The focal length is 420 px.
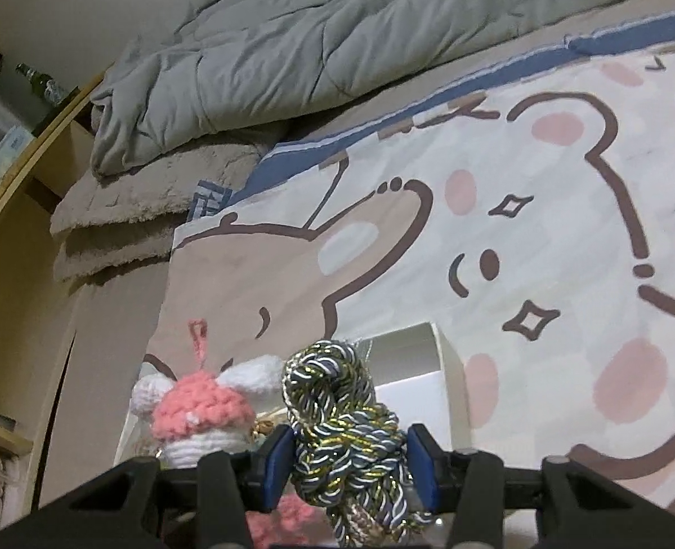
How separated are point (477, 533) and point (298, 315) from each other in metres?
0.32

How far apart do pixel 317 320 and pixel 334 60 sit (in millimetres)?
388

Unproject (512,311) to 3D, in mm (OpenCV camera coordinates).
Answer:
(109, 21, 245)

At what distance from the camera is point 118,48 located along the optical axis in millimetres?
986

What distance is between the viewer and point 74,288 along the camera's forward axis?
0.80 meters

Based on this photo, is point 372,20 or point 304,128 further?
point 304,128

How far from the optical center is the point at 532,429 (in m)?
0.19

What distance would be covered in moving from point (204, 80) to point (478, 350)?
52.9 centimetres

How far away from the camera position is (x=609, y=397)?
0.18m

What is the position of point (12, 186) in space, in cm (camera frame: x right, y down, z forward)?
(-64.6, -20.0, 64.2)

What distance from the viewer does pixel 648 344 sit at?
179 millimetres

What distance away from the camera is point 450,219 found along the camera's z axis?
32.0 centimetres

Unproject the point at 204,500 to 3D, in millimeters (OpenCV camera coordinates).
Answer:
(-25, 41, 66)

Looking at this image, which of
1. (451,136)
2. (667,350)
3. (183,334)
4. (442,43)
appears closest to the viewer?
(667,350)

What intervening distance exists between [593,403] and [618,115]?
0.24 meters

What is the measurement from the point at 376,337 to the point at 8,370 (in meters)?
0.88

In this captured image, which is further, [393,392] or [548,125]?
[548,125]

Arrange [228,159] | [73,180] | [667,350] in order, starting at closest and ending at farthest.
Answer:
[667,350], [228,159], [73,180]

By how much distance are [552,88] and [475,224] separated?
0.566 feet

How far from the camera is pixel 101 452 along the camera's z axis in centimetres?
44.6

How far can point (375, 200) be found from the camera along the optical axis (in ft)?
1.27

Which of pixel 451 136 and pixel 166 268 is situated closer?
pixel 451 136

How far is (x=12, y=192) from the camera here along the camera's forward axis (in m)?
0.64
